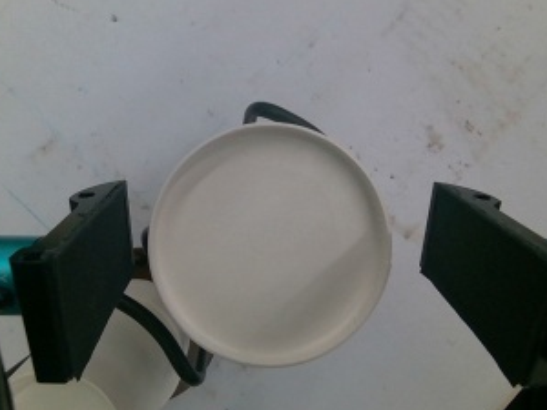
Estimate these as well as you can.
Relative to the camera, pixel (356, 17) is deeper than pixel (272, 139) by 211 mm.
Given pixel (86, 143) and the round top cup at pixel (270, 243), the farther one from the lens is pixel (86, 143).
Pixel (57, 243) and the round top cup at pixel (270, 243) sit about 49 mm from each other.
Looking through the camera, pixel (39, 338) is about 67 mm away.
